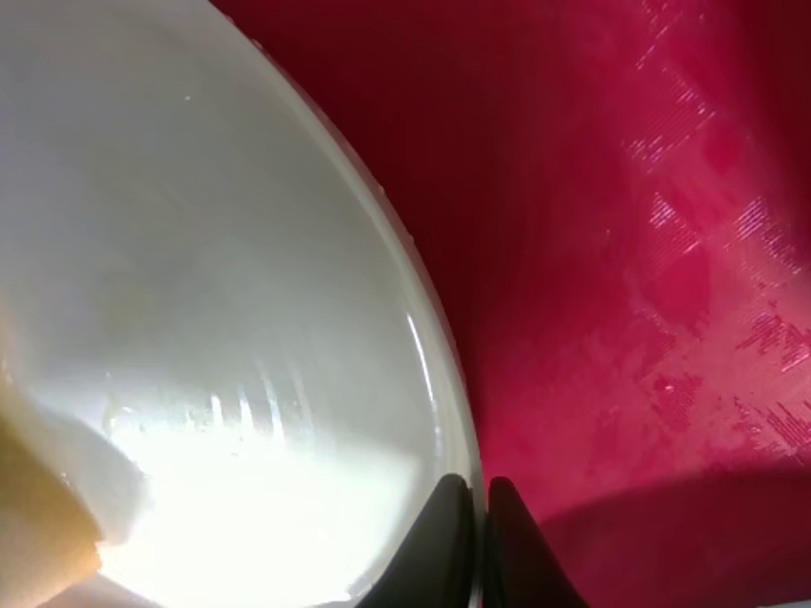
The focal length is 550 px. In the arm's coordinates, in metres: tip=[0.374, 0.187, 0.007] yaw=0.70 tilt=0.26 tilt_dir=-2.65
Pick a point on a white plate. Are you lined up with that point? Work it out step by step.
White plate: pixel (169, 230)
Going straight down, the gripper lands at: (492, 454)
Gap right in the picture ≈ -0.063 m
Gap up in the picture ≈ 0.041 m
Picture right, in the arm's axes = (cos(yaw), sin(yaw)) = (cos(0.70), sin(0.70)) = (0.765, 0.644)
Picture up, in the arm's axes = (-sin(yaw), cos(yaw)) = (-0.644, 0.765)
Move = gap right × picture right + gap up × picture up = -0.063 × (0.765, 0.644) + 0.041 × (-0.644, 0.765) = (-0.075, -0.009) m
New position = tip + move = (0.374, 0.187) + (-0.075, -0.009) = (0.299, 0.178) m
Length of the move = √((-0.075)² + (-0.009)²) = 0.076 m
Lined up (within 0.02 m)? 0.076 ≥ 0.02, so no
